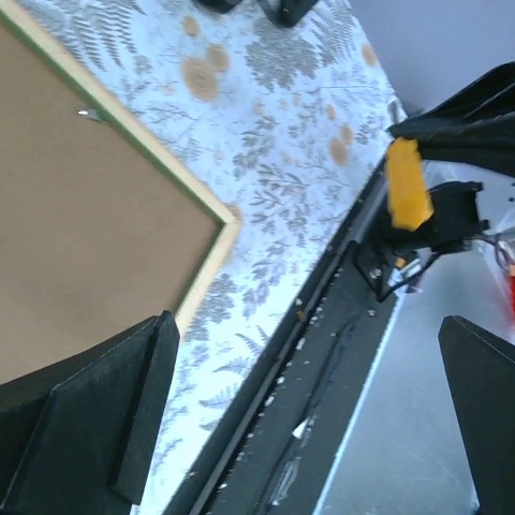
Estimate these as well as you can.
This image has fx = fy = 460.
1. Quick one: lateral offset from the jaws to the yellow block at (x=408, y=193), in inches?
1.7 inches right.
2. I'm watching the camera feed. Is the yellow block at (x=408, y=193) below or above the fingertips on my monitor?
Above.
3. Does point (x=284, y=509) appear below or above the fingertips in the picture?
Below.
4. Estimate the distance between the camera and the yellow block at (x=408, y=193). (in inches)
8.0 inches.
